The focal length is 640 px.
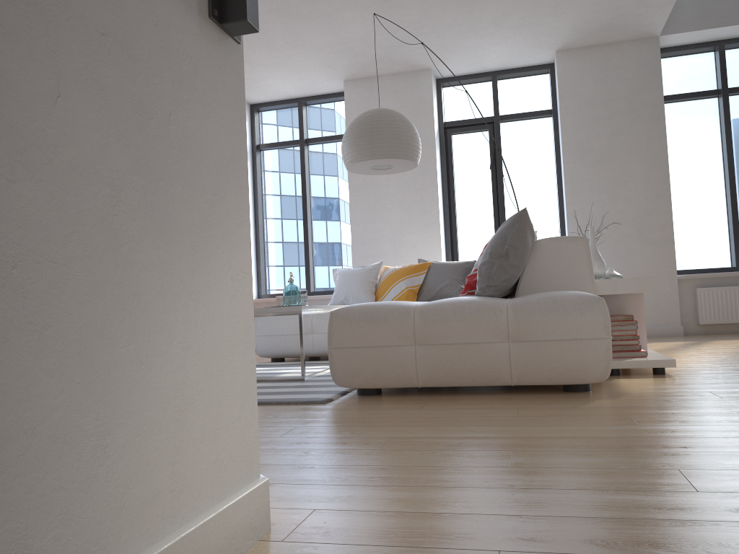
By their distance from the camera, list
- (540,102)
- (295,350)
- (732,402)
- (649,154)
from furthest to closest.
1. (540,102)
2. (649,154)
3. (295,350)
4. (732,402)

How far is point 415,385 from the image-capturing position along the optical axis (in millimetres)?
2880

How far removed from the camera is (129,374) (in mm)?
824

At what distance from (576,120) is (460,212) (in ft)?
5.15

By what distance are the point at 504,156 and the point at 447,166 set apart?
25.1 inches

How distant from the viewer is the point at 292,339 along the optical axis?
528cm

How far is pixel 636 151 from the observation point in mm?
6421

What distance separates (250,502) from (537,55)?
6.57 metres

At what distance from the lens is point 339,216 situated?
7649 millimetres

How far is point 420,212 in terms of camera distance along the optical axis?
694 centimetres

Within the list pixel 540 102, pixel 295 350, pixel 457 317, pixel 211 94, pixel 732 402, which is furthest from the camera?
pixel 540 102

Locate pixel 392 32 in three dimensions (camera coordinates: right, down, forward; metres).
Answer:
(0.21, -2.30, 6.01)

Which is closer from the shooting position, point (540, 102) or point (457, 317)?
point (457, 317)

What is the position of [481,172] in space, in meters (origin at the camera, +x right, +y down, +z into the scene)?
(1.27, -1.19, 7.25)

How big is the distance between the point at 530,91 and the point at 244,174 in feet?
21.6

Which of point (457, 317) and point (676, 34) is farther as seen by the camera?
point (676, 34)

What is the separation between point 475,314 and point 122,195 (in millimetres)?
2145

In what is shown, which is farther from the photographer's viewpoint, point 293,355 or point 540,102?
point 540,102

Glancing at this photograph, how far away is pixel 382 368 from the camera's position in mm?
2890

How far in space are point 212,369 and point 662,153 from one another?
635 centimetres

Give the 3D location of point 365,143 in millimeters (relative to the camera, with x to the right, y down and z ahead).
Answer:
(-28, -940, 4516)

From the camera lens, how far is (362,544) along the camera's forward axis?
109 centimetres

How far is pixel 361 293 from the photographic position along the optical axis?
578cm
